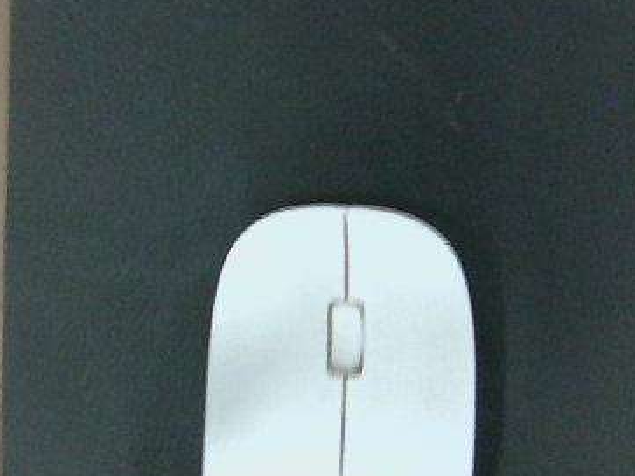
1. Give the depth of the spot at (308, 90) relative to the camera. Measure in centimeters. Reply in plain English.
18.0 cm or so.
2. What is the distance between the camera and the spot at (235, 429)? Measure in centimeters. Reply in plain English.
The spot at (235, 429) sits about 16.8 cm away.
3. Farther one, the spot at (499, 466) or the spot at (221, 440)? Reply in plain English.
The spot at (499, 466) is further.
4. How far do you reckon the spot at (488, 60) is from the spot at (235, 429)? Measure in centimeters. Reply in plain English.
Estimated: 9.8 cm.
5. Are the camera and the spot at (34, 224) separated by more than 30 cm? Yes or no?
no
6. Range to the spot at (488, 60)? Measure in centimeters. Reply in plain English.
Around 18.1 cm.
7. What distance is there between the spot at (133, 86) and the spot at (499, 466)? Measure in centimeters. Reply in plain English.
I'd say 12.3 cm.
